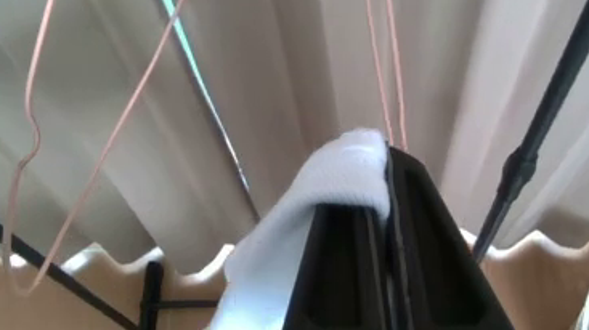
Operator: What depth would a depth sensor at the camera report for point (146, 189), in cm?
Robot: about 108.6 cm
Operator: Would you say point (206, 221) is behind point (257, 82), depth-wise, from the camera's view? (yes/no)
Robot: yes
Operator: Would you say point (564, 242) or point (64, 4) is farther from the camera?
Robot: point (564, 242)
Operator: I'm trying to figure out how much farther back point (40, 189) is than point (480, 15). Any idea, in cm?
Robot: about 48.0 cm
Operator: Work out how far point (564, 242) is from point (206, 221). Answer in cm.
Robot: about 94.1 cm
